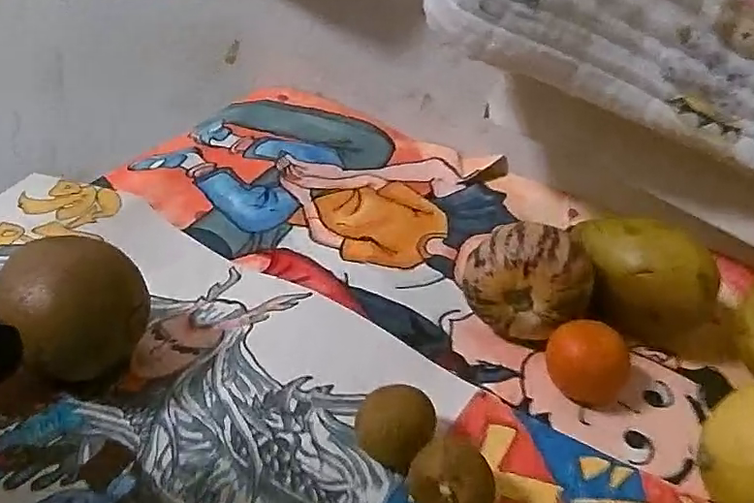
Prompt: Were this image turned on its side clockwise, would the green mango be shown above or below the orange cartoon poster?
Response: below

Prompt: Printing this photo line by line beginning at the top, would the small orange mandarin near (588, 361) start printing earlier than the green mango?
Response: no

Prompt: Starting at the green mango in the picture, which direction, left or right, leads horizontally to the orange cartoon poster?
Response: left

Prompt: Hit the striped tan melon-like fruit near (525, 278) sideways toward the farthest side edge of the frame. Which way is that, right or left?
Response: left

